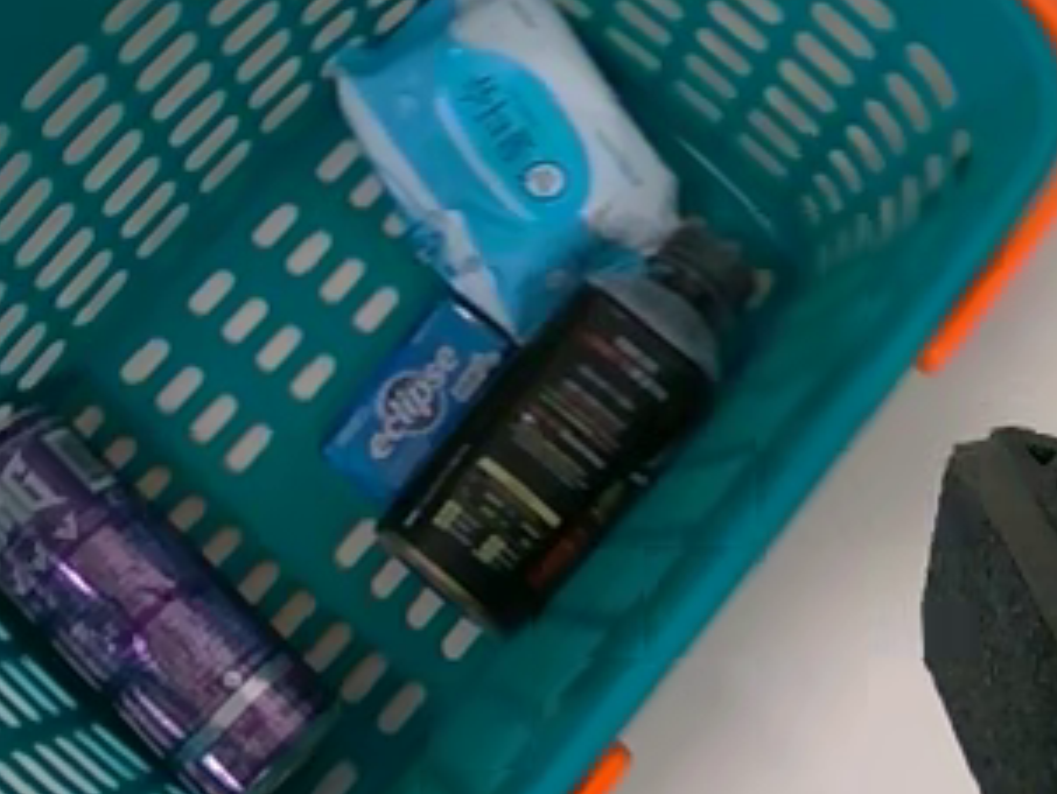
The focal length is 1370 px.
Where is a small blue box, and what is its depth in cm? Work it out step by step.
Location: (449, 358)
Endpoints: (354, 480), (474, 321)
Span in pixels = √((474 − 354)² + (480 − 321)²) = 199 px
True span ≈ 7.5 cm
Depth = focal length × true span ÷ span in pixels = 1370 × 7.5 ÷ 199 = 51.6 cm
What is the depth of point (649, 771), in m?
0.38
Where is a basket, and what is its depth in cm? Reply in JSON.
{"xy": [78, 183], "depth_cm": 45.1}
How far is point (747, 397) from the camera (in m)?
0.45
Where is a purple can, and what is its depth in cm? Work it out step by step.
Location: (131, 603)
Endpoints: (73, 666), (192, 547)
Span in pixels = √((192 − 73)² + (666 − 547)²) = 168 px
True span ≈ 5.5 cm
Depth = focal length × true span ÷ span in pixels = 1370 × 5.5 ÷ 168 = 44.9 cm
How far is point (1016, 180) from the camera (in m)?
0.37
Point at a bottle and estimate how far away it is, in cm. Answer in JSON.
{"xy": [589, 410], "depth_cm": 47.6}
